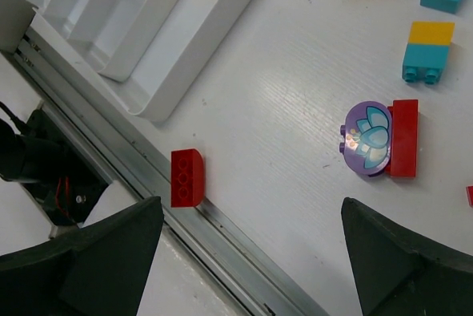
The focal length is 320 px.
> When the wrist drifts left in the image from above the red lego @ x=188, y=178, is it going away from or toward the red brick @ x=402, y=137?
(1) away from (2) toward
1
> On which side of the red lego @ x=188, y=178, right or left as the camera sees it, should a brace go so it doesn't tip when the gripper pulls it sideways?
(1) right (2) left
1
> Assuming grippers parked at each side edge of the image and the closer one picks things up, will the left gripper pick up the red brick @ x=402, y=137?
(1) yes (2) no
2
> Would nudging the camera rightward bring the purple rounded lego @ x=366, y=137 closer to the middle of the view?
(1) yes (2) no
1
